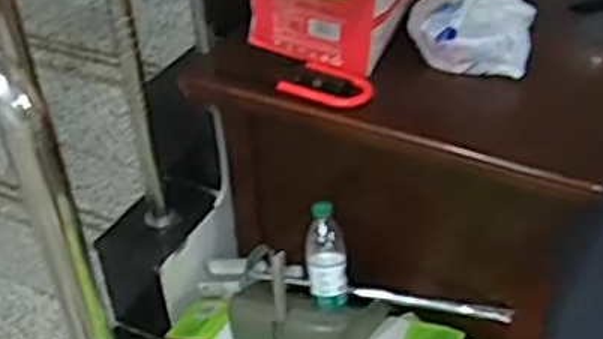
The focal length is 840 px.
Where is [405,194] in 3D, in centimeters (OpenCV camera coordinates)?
(18.0, 4.4, 145.6)

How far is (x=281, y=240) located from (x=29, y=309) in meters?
0.594

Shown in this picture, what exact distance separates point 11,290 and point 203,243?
477 millimetres

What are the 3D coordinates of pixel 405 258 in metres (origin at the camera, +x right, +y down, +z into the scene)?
(0.193, 0.166, 1.551)

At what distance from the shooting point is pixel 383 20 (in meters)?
1.332

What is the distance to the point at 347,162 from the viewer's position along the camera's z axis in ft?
4.718

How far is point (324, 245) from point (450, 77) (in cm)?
35.5

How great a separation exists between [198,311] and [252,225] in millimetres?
192

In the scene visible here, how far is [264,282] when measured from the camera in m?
1.433

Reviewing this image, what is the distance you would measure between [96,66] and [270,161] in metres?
0.434

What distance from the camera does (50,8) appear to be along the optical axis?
1.875 metres

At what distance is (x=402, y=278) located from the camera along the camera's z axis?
1.564 meters

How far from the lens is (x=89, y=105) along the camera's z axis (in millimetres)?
1757

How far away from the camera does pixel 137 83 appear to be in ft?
4.745

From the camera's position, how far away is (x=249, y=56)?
1508 mm

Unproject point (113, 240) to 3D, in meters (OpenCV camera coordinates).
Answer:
(-0.383, 0.146, 1.707)

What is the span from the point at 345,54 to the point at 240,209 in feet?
1.308

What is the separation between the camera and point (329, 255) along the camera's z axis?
143.7 centimetres
